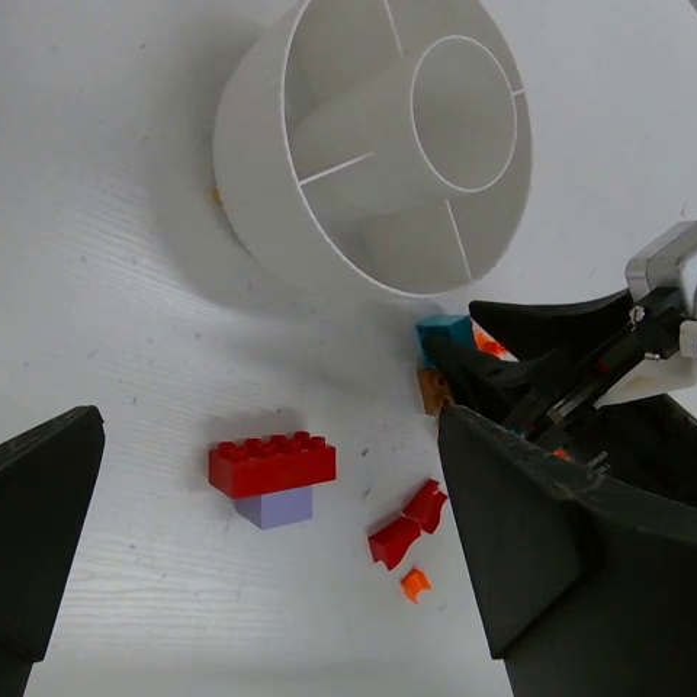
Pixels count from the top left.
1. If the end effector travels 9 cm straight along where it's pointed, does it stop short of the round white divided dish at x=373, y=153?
Yes
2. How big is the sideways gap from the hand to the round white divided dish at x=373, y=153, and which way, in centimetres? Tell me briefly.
4.2 cm right or so.
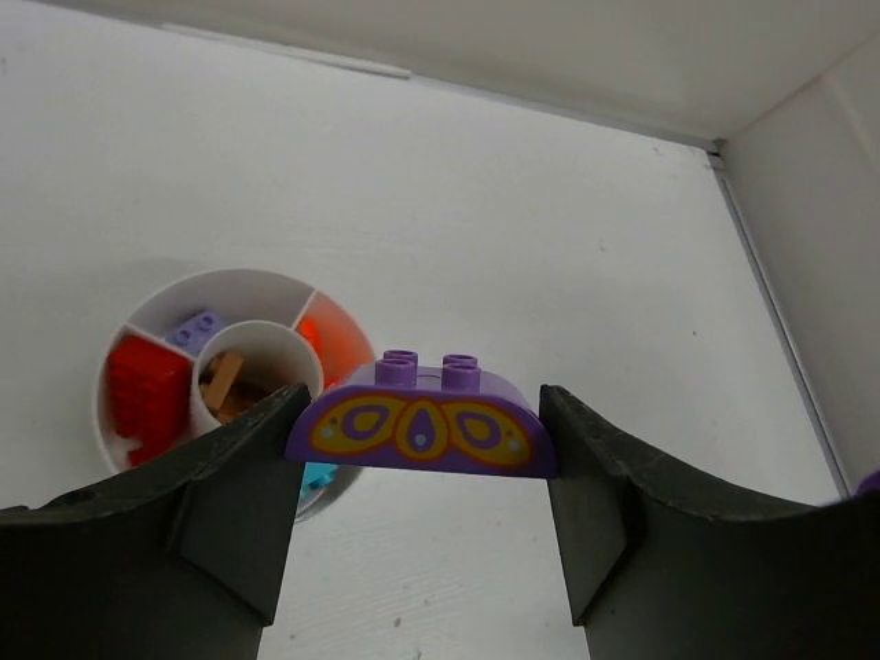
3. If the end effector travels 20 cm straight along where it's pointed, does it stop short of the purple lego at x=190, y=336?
No
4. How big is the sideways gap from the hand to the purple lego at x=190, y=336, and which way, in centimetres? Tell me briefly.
13.2 cm left or so.
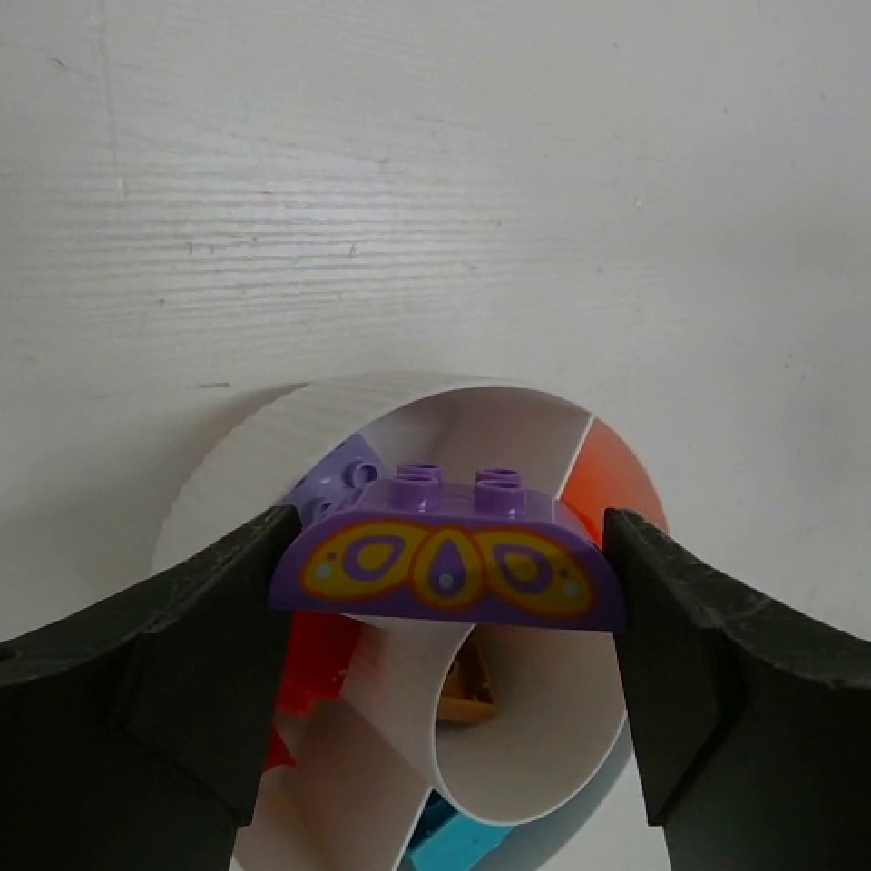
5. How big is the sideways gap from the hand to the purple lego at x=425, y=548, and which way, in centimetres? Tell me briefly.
0.3 cm left or so.
